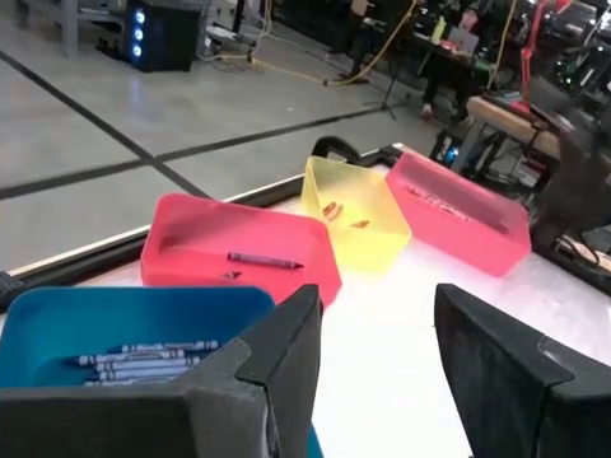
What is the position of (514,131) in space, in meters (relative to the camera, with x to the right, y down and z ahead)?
(0.929, -0.432, 1.752)

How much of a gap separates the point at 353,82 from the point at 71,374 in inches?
156.42

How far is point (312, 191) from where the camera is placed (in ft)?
1.94

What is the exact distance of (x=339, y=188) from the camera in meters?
0.66

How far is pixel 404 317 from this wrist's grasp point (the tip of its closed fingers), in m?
0.42

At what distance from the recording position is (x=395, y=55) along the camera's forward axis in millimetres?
3614

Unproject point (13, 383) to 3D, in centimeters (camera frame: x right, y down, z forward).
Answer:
(-19.5, 10.4, 29.0)

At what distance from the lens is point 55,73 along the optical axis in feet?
8.09

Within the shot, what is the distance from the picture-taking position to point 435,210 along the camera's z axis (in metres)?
0.63

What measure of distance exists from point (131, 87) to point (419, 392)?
8.853 ft

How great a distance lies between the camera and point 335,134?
2892 mm

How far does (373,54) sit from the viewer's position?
362.5 centimetres

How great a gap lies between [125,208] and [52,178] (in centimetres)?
31.3

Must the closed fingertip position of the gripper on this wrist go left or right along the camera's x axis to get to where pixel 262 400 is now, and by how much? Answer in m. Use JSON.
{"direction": "left", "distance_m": 0.025}

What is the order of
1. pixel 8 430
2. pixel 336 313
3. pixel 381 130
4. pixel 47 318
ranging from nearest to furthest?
pixel 8 430 < pixel 47 318 < pixel 336 313 < pixel 381 130

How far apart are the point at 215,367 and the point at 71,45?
320.3 cm

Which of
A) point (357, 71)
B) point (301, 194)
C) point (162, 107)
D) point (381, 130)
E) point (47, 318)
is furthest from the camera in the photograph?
point (357, 71)

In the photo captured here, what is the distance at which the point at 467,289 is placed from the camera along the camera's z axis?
59.0 cm

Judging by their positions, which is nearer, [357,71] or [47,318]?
[47,318]

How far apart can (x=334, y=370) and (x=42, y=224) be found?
1.46m

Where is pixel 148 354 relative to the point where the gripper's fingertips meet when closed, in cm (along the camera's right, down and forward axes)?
(-15.0, 8.5, 24.7)

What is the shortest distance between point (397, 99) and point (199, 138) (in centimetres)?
211.4

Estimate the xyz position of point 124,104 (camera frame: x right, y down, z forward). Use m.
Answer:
(-1.007, -0.694, 2.391)

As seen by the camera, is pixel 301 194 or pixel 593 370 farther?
pixel 301 194

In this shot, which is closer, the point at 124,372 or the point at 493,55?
the point at 124,372

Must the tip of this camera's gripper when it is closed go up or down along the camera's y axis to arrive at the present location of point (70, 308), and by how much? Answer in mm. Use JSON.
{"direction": "down", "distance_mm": 40}

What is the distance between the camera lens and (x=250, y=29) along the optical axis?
12.267ft
